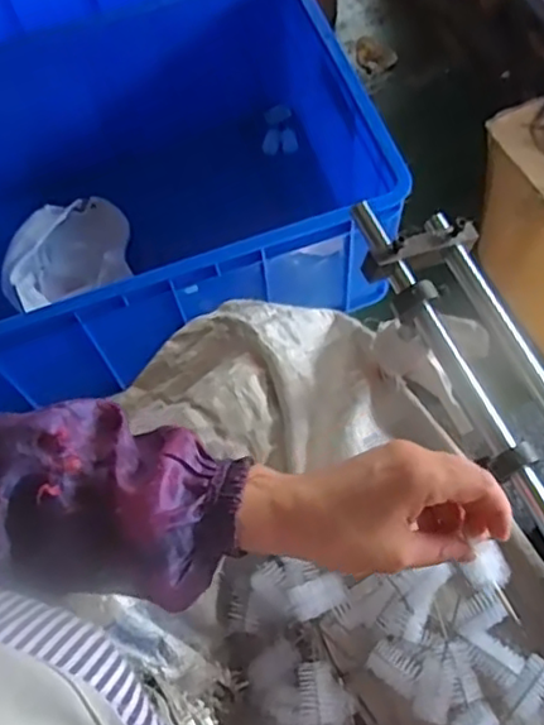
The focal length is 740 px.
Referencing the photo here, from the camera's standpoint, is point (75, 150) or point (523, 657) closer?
point (523, 657)

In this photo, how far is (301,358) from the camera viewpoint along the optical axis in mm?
649

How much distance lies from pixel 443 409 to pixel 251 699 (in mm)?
276

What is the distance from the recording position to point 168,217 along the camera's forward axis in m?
1.236

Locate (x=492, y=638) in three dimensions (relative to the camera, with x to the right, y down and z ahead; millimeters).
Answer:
(160, 201, 511)

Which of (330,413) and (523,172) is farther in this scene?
(523,172)

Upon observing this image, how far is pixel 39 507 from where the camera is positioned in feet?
1.242

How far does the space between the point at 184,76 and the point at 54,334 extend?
1.596ft

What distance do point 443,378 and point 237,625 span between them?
265 mm

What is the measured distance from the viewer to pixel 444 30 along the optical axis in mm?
1658

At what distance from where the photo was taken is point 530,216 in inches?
47.91

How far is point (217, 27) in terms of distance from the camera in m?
1.097

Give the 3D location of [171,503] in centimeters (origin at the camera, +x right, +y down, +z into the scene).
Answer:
(-5.0, 7.2, 37.2)

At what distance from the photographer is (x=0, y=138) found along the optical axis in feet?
3.742

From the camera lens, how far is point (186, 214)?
1.237m

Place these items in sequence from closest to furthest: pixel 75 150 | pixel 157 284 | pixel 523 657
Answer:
pixel 523 657 → pixel 157 284 → pixel 75 150

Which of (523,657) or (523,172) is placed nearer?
(523,657)

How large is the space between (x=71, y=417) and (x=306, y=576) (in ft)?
0.714

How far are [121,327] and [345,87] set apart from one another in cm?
41.6

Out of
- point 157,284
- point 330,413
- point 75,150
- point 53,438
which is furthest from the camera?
point 75,150

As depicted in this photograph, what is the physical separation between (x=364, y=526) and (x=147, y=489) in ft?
0.365

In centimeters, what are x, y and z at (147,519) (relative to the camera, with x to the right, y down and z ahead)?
(-6.1, 7.9, 36.4)

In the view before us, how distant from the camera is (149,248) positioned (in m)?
1.229
